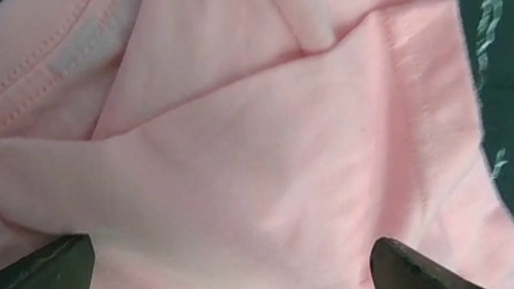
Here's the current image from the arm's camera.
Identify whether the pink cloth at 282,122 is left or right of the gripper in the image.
right
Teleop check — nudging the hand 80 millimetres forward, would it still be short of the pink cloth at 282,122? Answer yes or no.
no
